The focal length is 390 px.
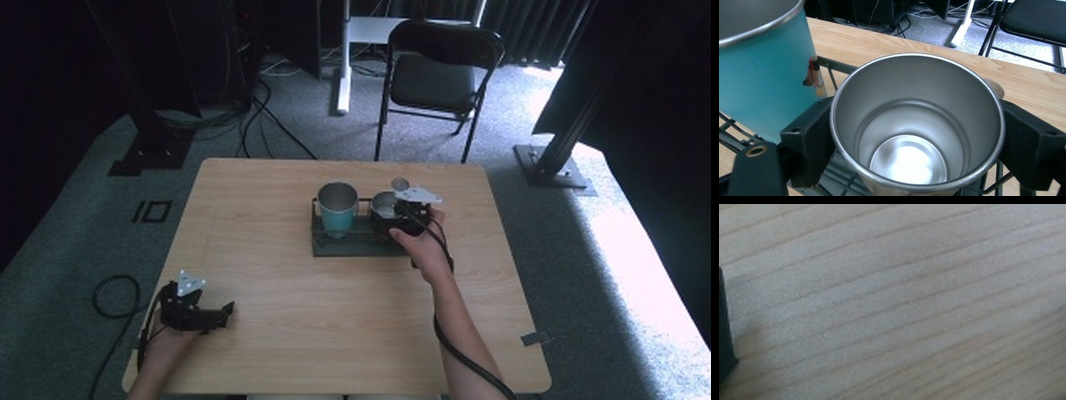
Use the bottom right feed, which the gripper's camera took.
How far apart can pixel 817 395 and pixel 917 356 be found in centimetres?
2.7

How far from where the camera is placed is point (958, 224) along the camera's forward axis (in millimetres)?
114

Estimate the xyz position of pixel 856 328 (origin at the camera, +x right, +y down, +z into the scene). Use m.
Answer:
(-0.009, 0.007, 0.102)

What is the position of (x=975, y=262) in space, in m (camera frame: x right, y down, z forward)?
(0.023, -0.011, 0.110)

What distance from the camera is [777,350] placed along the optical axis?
3.94 inches

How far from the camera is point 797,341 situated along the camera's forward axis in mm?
101

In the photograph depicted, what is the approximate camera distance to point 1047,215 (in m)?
0.115

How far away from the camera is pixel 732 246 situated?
11.0cm

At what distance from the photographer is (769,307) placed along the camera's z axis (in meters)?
0.104

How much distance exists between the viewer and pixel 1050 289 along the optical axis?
107 millimetres

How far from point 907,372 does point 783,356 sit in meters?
0.032

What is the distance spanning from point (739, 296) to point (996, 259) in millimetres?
72

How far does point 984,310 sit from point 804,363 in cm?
4.9

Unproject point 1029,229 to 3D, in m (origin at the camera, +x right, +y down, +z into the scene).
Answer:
(0.040, -0.021, 0.114)

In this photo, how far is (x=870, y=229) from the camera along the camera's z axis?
4.44 inches

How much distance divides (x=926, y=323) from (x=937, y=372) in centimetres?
1.3

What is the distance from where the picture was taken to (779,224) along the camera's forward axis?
0.370ft
